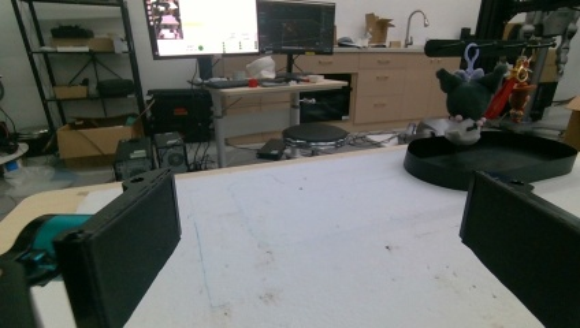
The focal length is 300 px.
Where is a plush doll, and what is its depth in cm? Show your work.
Location: (469, 86)
Endpoints: (471, 72), (476, 140)
Size in pixels = √((476 − 471)² + (140 − 72)²) = 68 px
Actual size ≈ 11.4 cm
Depth = focal length × actual size ÷ size in pixels = 300 × 11.4 ÷ 68 = 50.3 cm
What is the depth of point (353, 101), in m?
2.871
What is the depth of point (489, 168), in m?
0.491
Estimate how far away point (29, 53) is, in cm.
215.3
